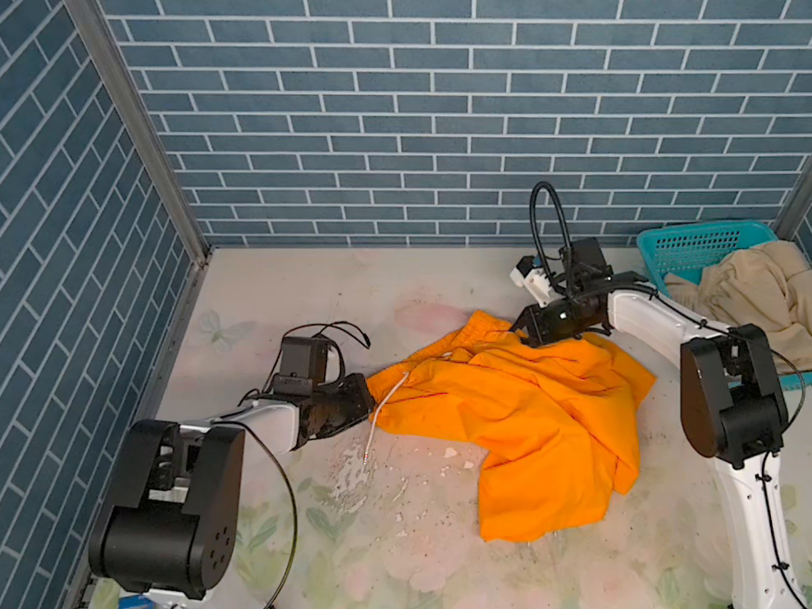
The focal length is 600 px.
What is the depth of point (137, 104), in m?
1.016
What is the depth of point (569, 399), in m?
0.890
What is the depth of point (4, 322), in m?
0.747
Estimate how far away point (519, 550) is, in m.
0.860
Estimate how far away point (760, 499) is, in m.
0.641
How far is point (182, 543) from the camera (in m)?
0.466
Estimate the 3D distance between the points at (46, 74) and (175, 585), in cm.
73.5
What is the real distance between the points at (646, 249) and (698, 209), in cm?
19.6
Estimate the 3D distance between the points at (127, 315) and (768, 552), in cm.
100.9
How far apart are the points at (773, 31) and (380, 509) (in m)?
0.949
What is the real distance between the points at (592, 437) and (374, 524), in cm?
34.4
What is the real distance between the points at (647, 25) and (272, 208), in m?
0.767
